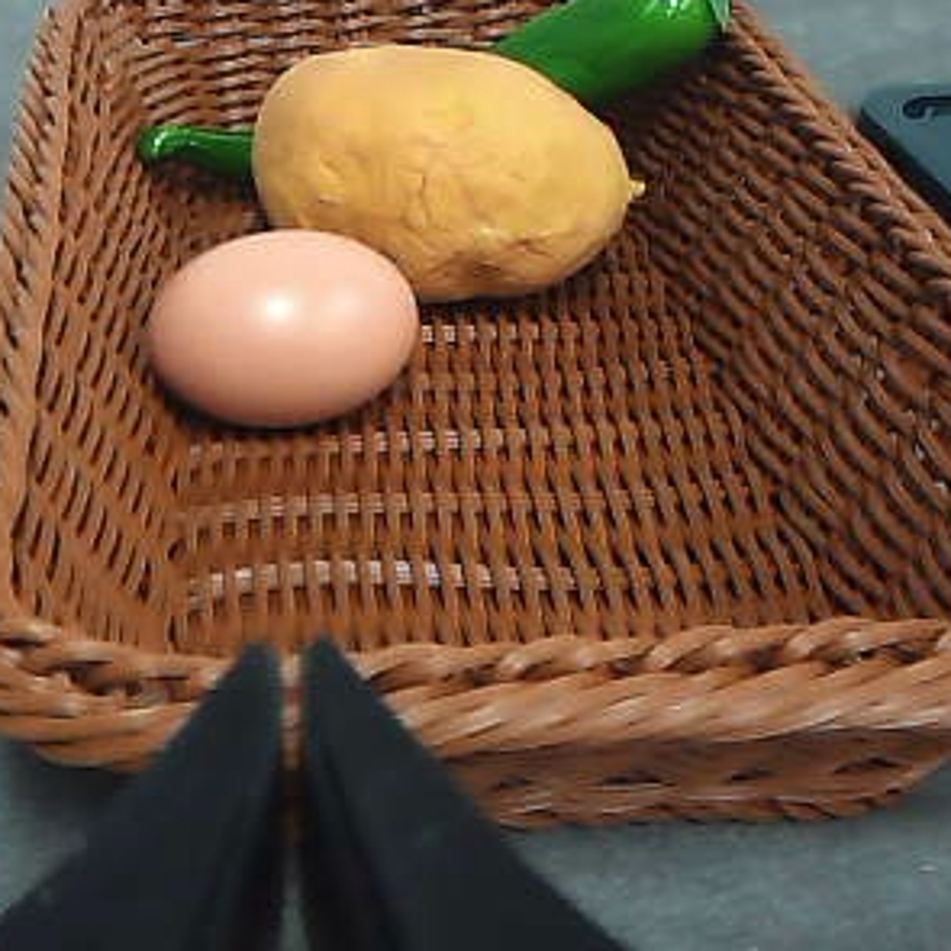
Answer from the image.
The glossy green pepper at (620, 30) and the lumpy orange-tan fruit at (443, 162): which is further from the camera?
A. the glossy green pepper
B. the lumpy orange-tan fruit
A
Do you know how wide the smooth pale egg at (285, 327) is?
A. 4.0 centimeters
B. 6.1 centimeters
B
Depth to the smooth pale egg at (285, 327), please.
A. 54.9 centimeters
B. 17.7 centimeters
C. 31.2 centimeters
C
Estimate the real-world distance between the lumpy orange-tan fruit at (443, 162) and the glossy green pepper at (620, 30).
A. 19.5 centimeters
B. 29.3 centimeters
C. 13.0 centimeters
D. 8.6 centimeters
D
